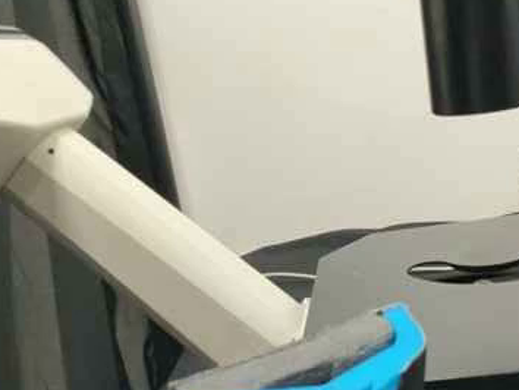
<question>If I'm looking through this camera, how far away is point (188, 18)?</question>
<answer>1.022 m</answer>
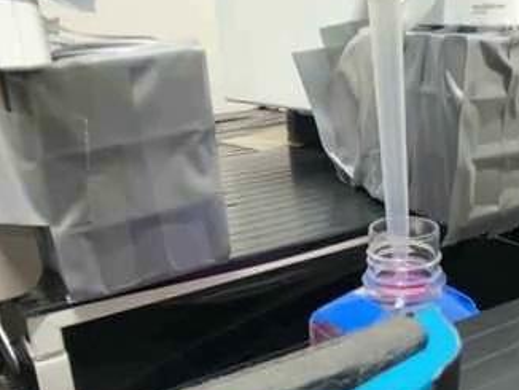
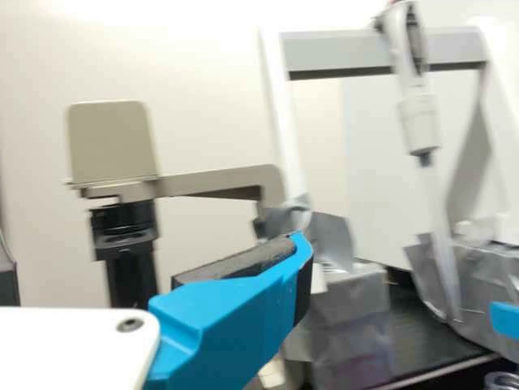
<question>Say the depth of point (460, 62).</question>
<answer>0.423 m</answer>
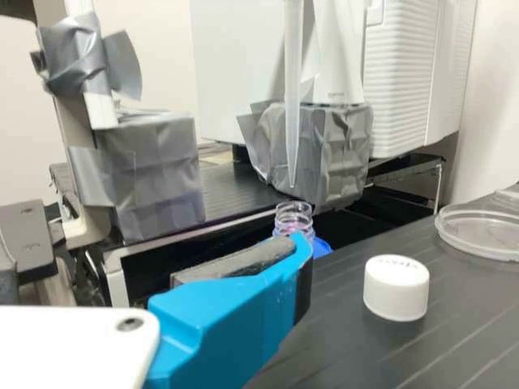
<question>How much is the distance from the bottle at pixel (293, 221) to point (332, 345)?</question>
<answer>0.135 m</answer>
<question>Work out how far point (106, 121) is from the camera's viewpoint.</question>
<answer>0.286 m</answer>
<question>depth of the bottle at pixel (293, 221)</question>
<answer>0.325 m</answer>
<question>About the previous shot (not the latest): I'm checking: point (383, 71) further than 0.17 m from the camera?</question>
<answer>Yes</answer>
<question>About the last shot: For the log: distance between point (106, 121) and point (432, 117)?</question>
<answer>0.461 m</answer>
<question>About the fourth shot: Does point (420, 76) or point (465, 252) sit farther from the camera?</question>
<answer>Point (420, 76)</answer>
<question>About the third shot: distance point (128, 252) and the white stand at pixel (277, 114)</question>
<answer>0.196 m</answer>
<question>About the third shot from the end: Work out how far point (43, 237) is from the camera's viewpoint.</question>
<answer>0.350 m</answer>
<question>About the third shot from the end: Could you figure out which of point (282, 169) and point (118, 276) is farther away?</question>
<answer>Point (282, 169)</answer>
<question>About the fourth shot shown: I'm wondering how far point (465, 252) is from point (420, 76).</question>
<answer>0.272 m</answer>
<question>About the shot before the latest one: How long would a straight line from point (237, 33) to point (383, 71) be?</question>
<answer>0.560 m</answer>
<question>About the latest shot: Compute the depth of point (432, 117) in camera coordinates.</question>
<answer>0.537 m</answer>
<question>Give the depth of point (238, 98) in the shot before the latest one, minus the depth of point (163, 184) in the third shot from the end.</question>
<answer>0.519 m</answer>
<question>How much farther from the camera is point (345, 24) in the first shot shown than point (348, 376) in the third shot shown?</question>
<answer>0.615 m</answer>
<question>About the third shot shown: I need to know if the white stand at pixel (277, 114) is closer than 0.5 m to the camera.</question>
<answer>Yes</answer>
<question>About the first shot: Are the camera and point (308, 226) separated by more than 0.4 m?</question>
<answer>Yes</answer>
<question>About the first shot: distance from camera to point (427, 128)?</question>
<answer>0.966 m</answer>
